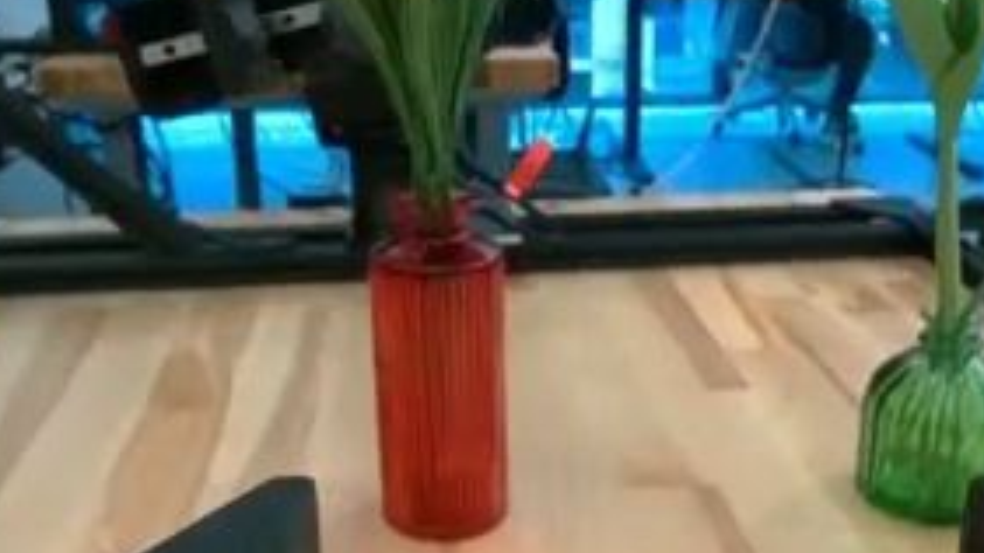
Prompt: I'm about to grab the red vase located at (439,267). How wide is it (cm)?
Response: 4.8 cm

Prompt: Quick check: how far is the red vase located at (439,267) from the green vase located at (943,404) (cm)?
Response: 20.3 cm

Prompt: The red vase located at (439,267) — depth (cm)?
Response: 41.4 cm

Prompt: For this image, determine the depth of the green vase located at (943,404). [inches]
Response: 17.4 in

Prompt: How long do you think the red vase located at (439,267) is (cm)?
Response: 12.9 cm

